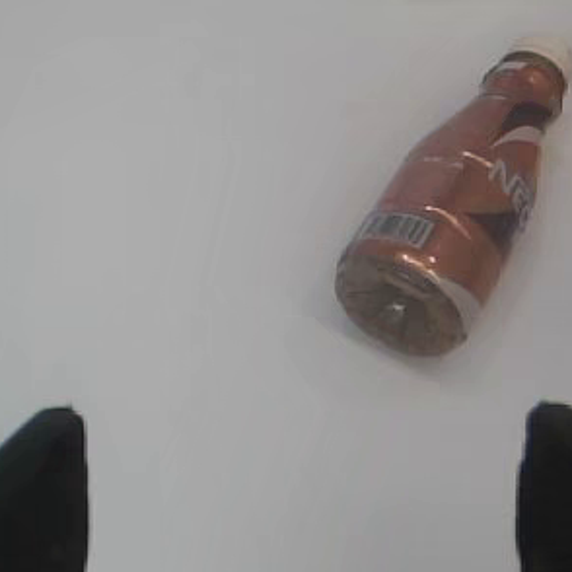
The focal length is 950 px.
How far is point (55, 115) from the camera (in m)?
0.471
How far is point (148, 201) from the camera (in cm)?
43.9
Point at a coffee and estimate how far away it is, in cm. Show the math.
Position in the image: (450, 218)
Edge pixels: (403, 161), (521, 229)
Span in pixels = sqrt((521 - 403)**2 + (229 - 161)**2) = 136 px
Actual span ~ 5.4 cm
Depth = focal length * actual span / span in pixels = 950 * 5.4 / 136 = 37.7 cm
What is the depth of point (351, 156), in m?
0.456
